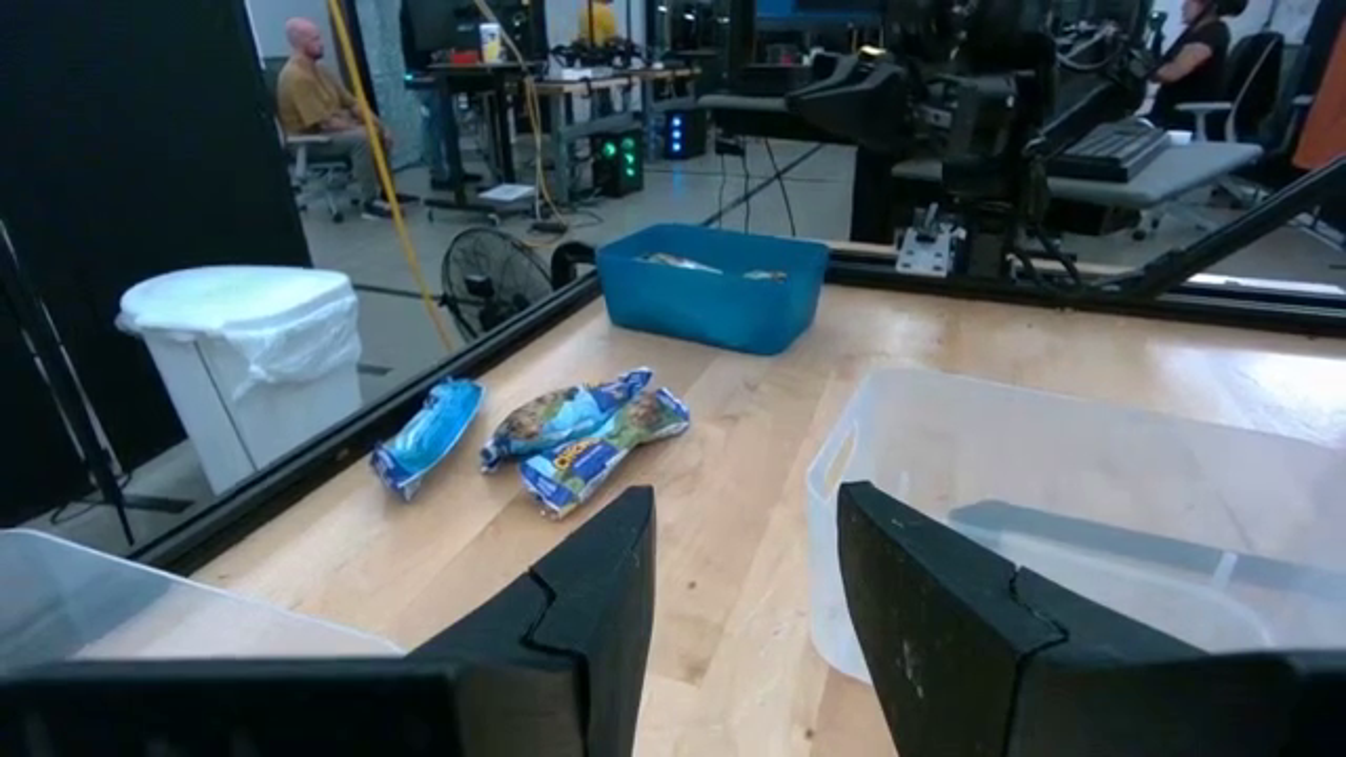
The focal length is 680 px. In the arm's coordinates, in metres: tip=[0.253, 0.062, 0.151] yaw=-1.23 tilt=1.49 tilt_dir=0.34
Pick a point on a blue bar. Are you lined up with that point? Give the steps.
Blue bar: pixel (425, 434)
Where the gripper would land if it went straight down: below the picture
Offset right in the picture ≈ -0.163 m
Offset up in the picture ≈ 0.270 m
Picture right, in the arm's axes = (cos(yaw), sin(yaw)) = (cos(-1.23), sin(-1.23)) = (0.334, -0.942)
Picture up, in the arm's axes = (-sin(yaw), cos(yaw)) = (0.942, 0.334)
Move = offset right · picture right + offset up · picture up = -0.163 · (0.334, -0.942) + 0.270 · (0.942, 0.334) = (0.200, 0.244) m
Target = tip + move = (0.253, 0.062) + (0.200, 0.244) = (0.453, 0.306) m
Length of the move = √(0.200² + 0.244²) = 0.315 m
Lined up (within 0.02 m)? 0.315 ≥ 0.02, so no
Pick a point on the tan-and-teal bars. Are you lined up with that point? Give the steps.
Tan-and-teal bars: pixel (592, 430)
Where the gripper would land if it went straight down: below the picture
Offset right in the picture ≈ -0.064 m
Offset up in the picture ≈ 0.283 m
Picture right, in the arm's axes = (cos(yaw), sin(yaw)) = (cos(-1.23), sin(-1.23)) = (0.334, -0.942)
Picture up, in the arm's axes = (-sin(yaw), cos(yaw)) = (0.942, 0.334)
Move = offset right · picture right + offset up · picture up = -0.064 · (0.334, -0.942) + 0.283 · (0.942, 0.334) = (0.245, 0.155) m
Target = tip + move = (0.253, 0.062) + (0.245, 0.155) = (0.498, 0.217) m
Length of the move = √(0.245² + 0.155²) = 0.290 m
Lined up (within 0.02 m)? 0.290 ≥ 0.02, so no
